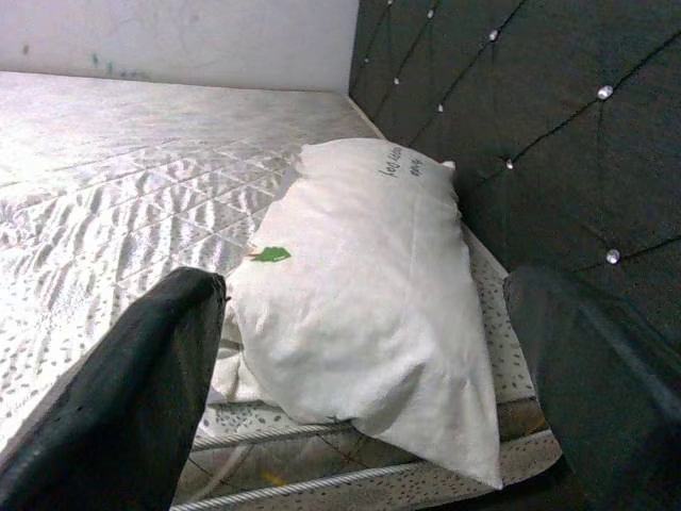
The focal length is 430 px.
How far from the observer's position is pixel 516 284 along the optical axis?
0.102 meters

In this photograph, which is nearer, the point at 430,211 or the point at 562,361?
the point at 562,361

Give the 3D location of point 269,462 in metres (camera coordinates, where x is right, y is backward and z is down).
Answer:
(-0.077, -0.473, 0.228)

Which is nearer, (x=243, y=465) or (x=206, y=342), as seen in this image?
(x=206, y=342)

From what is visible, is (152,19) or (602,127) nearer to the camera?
(602,127)

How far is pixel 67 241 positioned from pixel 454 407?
2.069ft

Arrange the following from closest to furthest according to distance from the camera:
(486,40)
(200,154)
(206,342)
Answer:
(206,342) → (486,40) → (200,154)

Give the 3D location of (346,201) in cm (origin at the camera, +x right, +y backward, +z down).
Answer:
(0.8, -59.8, -7.0)

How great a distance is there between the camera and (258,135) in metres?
1.143

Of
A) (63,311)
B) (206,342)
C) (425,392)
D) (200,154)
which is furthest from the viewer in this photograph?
(200,154)

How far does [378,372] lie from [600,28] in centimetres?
53.6

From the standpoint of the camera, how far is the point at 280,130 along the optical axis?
119.1 cm

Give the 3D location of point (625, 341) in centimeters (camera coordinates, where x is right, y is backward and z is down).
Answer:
(4.5, -6.8, 1.4)

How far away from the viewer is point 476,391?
44.5 cm

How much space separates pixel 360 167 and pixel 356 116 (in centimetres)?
72.8

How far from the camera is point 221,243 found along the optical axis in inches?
29.23

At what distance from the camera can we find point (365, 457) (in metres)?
0.503

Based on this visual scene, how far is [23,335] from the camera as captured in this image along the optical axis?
0.534 metres

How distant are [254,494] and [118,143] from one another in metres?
0.846

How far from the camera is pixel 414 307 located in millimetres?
466

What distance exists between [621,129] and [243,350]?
1.788 ft

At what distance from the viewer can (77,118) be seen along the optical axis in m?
1.078

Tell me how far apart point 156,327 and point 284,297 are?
41.2 cm
